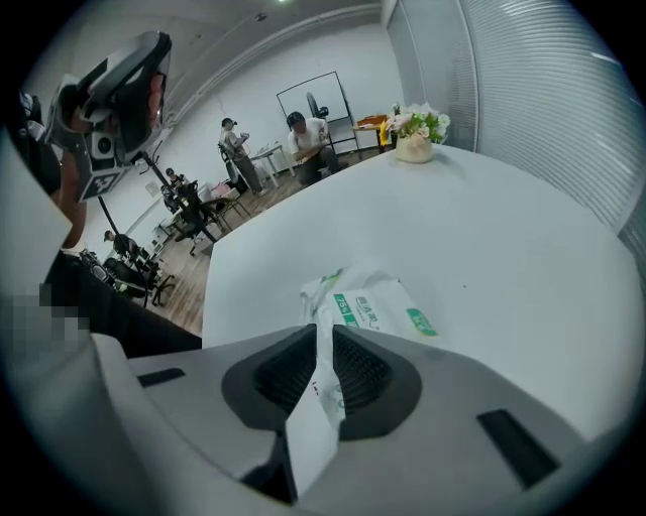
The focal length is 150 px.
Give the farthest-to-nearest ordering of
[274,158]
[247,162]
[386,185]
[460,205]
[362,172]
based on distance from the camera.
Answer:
[274,158]
[247,162]
[362,172]
[386,185]
[460,205]

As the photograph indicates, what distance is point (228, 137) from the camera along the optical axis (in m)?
2.391

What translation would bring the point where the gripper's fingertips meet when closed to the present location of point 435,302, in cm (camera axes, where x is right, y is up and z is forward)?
(14.2, -0.4, 5.1)

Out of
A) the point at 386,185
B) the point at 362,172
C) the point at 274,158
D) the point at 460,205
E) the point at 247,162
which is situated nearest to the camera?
the point at 460,205

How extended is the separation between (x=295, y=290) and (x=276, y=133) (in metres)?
4.596

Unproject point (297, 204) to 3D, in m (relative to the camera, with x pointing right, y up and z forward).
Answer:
(-0.079, 0.152, 0.435)

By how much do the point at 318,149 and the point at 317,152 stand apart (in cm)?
5.0

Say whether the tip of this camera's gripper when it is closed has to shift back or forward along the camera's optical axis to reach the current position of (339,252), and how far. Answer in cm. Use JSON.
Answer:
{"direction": "forward", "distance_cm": 15.5}

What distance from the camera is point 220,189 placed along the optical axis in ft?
12.540

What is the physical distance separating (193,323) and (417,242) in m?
2.103

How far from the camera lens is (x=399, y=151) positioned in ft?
1.473

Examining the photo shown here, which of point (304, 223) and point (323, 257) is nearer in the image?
point (323, 257)

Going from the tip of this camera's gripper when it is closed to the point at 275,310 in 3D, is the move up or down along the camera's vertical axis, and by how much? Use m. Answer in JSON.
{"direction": "down", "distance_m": 0.032}

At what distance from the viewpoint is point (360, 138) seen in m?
3.082

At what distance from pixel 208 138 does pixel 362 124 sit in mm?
4138

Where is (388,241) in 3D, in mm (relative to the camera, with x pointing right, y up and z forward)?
(107, 24, 245)

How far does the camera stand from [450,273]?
0.173 m

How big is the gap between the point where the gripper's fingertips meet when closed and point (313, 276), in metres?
0.139

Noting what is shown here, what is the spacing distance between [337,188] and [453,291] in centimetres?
38.4

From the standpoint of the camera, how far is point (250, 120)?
2984 millimetres

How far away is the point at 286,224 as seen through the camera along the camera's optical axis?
37.9 centimetres

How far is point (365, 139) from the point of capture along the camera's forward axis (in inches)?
121.44

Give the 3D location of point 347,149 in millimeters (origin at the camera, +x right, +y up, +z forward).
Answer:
(582, 2629, 3340)

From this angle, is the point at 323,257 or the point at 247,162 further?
the point at 247,162

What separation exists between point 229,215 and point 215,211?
44.60 inches

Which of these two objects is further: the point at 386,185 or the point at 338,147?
the point at 338,147

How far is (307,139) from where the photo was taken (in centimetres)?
164.4
